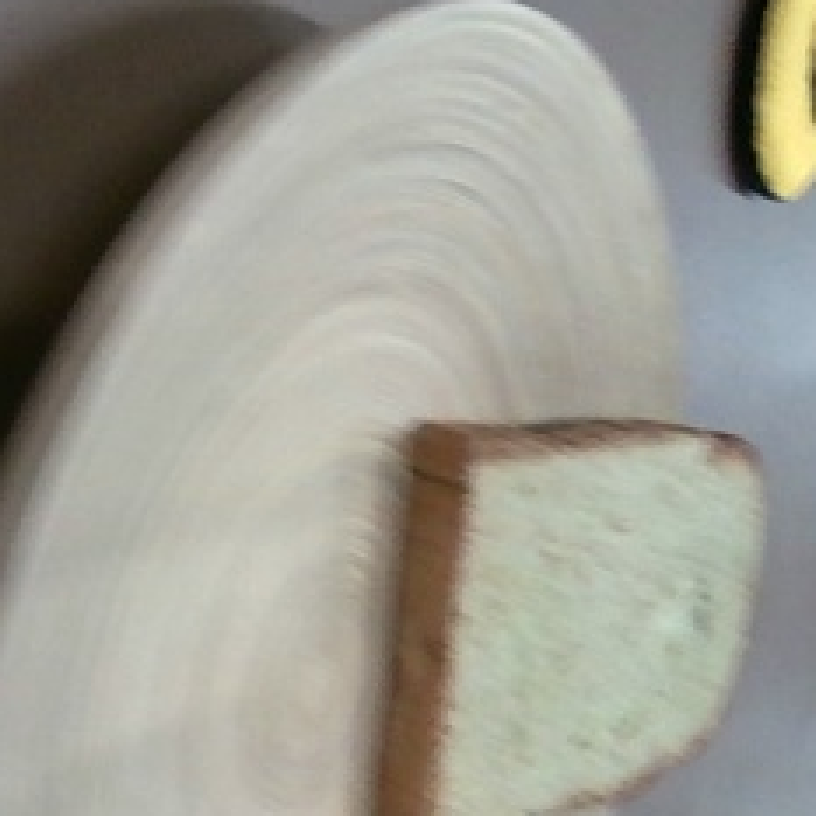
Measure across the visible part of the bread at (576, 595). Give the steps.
True span ≈ 11.0 cm
Endpoints: (554, 813), (594, 420)
Span in the image = √((594 − 554)² + (813 − 420)²) = 395 px
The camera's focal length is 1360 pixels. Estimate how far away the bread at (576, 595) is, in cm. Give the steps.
Distance from the camera = focal length × true span ÷ span in the image = 1360 × 11.0 ÷ 395 = 37.9 cm
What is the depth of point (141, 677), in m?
0.258
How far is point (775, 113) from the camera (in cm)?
52.3
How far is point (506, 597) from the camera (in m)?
0.343
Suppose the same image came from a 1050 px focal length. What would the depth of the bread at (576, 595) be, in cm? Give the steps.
Distance from the camera = focal length × true span ÷ span in the image = 1050 × 11.0 ÷ 395 = 29.2 cm
